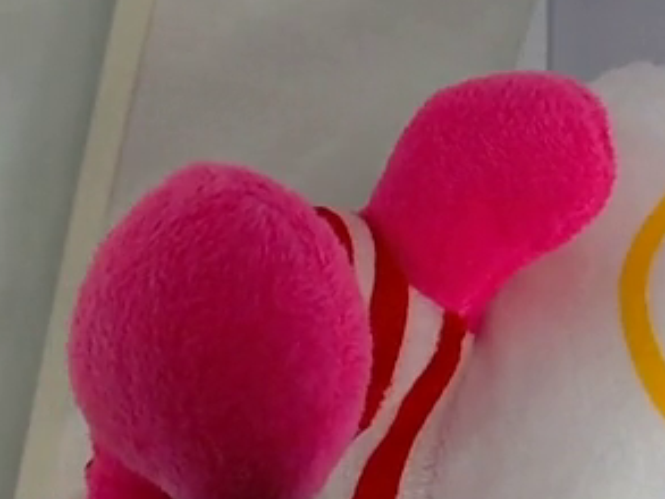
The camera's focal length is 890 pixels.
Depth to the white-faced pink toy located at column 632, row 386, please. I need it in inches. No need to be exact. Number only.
6
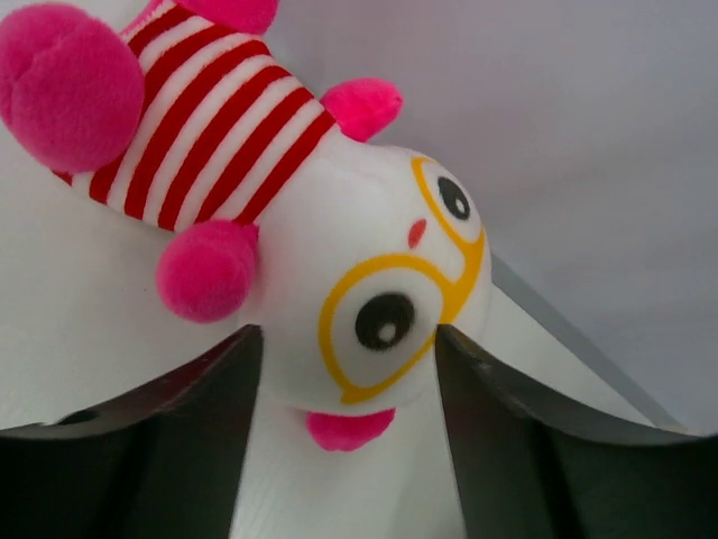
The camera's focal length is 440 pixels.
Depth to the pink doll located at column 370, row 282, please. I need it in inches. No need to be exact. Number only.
6
